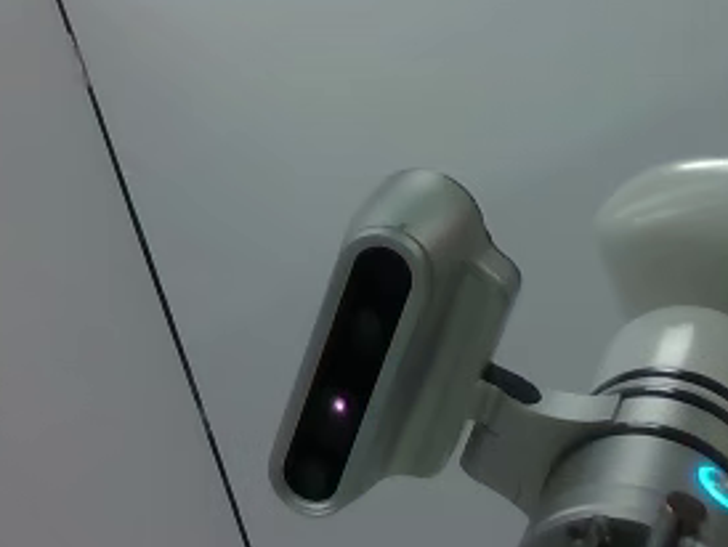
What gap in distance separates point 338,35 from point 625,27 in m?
0.212

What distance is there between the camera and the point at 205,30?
121.3cm

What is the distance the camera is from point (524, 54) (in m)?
1.091

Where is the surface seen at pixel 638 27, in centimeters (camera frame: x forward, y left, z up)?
(106.0, -17.9, 16.1)

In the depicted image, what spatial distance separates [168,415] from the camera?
1.102m

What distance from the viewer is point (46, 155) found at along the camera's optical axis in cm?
113.5

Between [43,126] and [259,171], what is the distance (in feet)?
0.522

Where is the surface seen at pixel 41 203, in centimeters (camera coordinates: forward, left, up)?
(109.4, 22.0, 4.8)

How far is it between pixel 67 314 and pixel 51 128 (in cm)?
17.7

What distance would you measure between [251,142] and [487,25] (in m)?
0.194

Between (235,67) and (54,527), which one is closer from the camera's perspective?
(54,527)

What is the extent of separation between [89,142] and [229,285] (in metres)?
0.165

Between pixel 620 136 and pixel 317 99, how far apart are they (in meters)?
0.227

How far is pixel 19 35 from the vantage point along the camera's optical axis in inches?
47.01

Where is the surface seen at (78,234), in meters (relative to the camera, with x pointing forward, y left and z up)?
(1.116, 0.198, 0.026)

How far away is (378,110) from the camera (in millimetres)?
1128

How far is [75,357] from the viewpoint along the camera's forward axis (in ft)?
3.398

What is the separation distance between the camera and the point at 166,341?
115.3cm

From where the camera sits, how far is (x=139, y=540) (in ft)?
3.273
